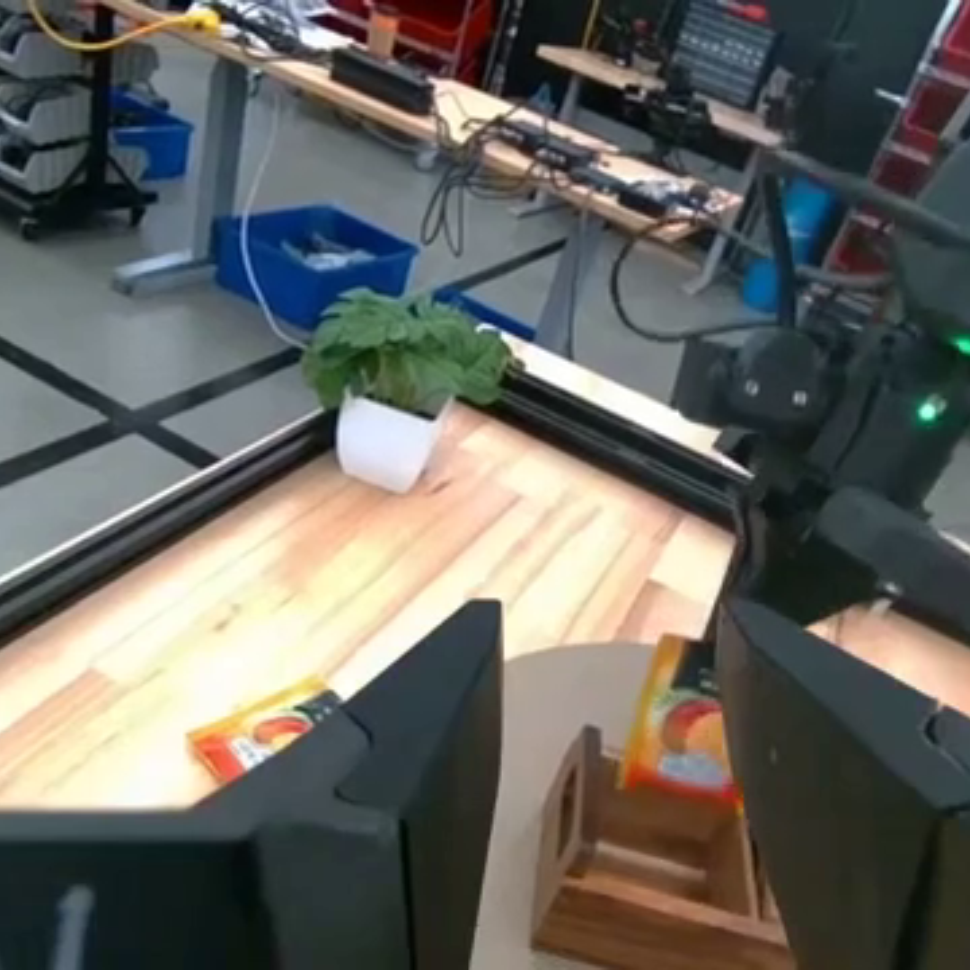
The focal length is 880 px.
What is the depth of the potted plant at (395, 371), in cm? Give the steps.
Physical size ≈ 11.3 cm
Edge pixels: (337, 431), (454, 311)
Size in the image = sqrt((454 - 337)^2 + (431 - 311)^2) = 168 px
Distance from the camera = focal length * physical size / size in the image = 880 * 11.3 / 168 = 59.2 cm
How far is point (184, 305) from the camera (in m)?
2.602
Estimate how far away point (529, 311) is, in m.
3.280
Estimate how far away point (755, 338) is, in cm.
32.8
